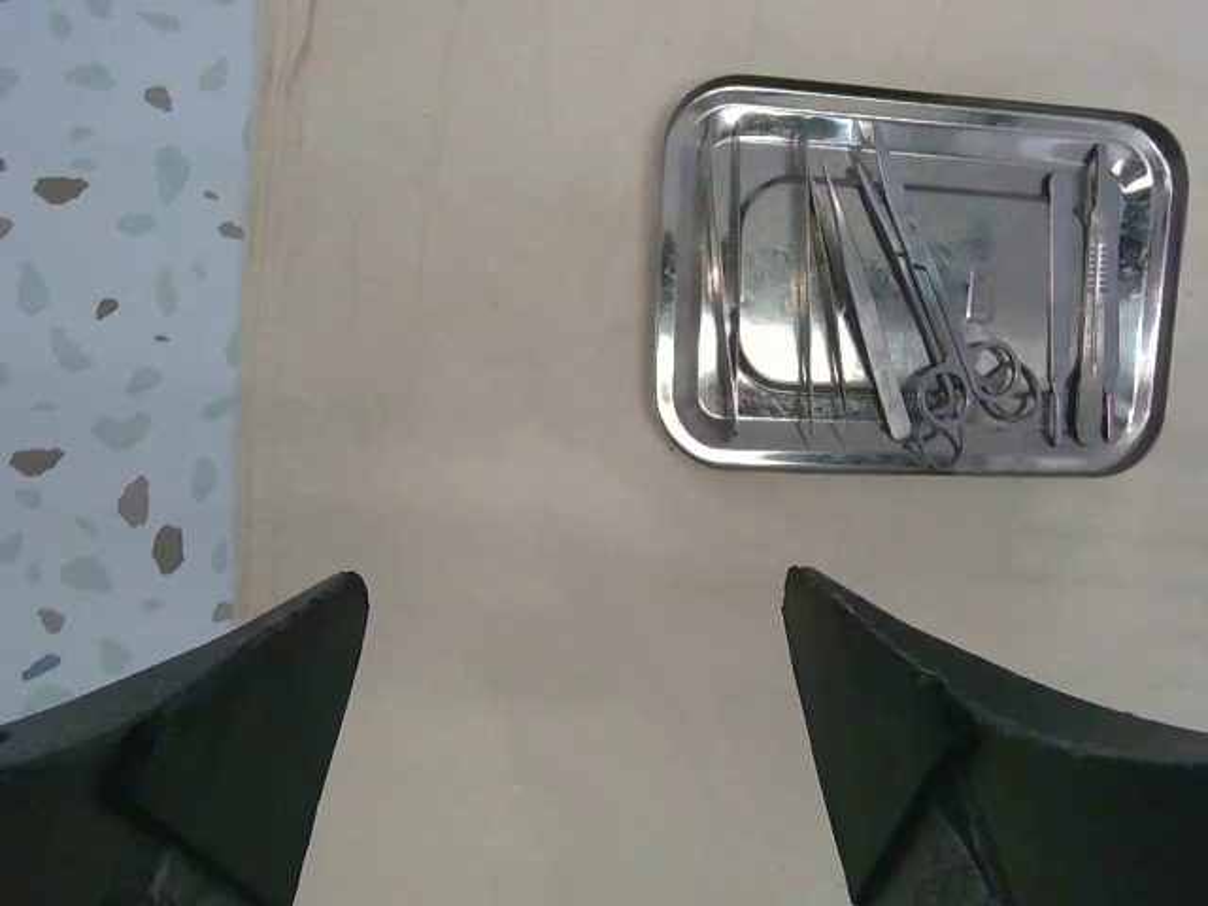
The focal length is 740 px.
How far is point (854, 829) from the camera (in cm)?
10.9
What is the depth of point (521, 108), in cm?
30.3
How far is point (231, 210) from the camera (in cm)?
29.2
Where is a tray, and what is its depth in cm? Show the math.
Location: (1016, 272)
Edges: (900, 471), (932, 97)
Span in pixels = sqrt((932 - 900)^2 + (471 - 97)^2) = 375 px
Physical span ≈ 16.6 cm
Distance = focal length * physical span / span in pixels = 740 * 16.6 / 375 = 32.8 cm
